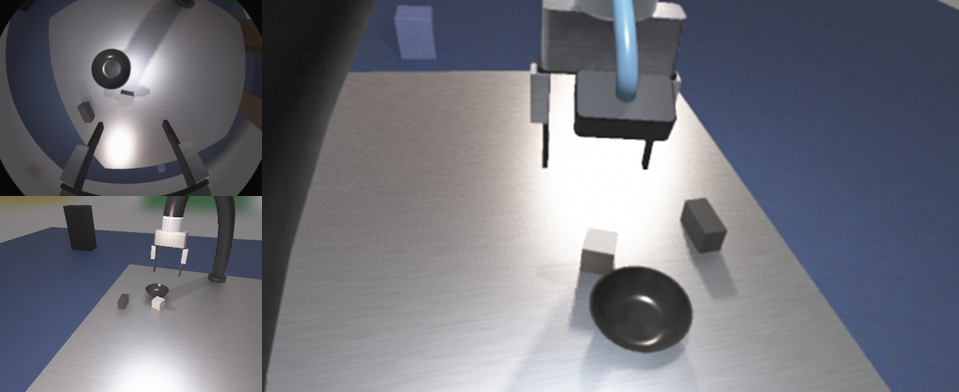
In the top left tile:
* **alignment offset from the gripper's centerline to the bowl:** 5.7 centimeters to the left, 7.6 centimeters up.
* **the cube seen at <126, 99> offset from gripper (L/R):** 1.6 centimeters to the left.
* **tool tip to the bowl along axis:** 14.6 centimeters.
